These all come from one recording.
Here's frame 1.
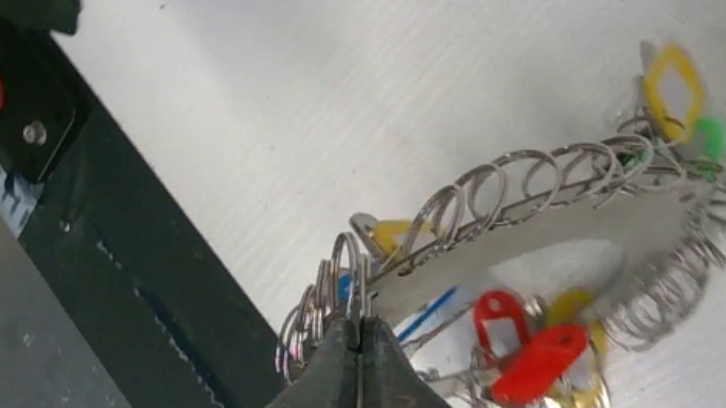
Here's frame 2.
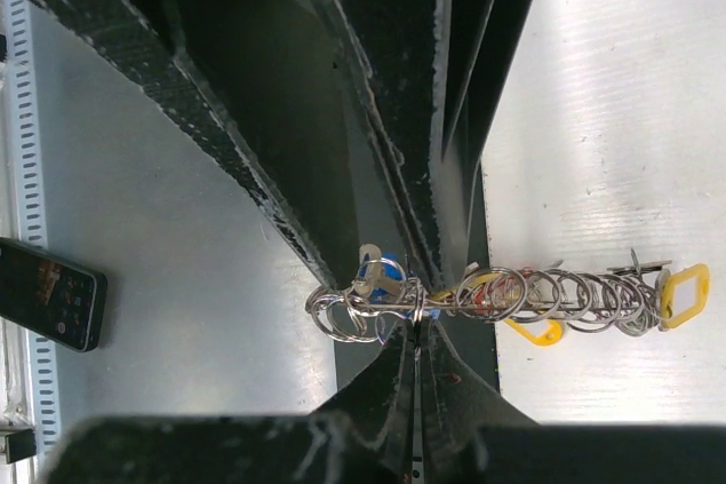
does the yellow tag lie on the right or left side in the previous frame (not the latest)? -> right
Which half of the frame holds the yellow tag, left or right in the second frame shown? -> right
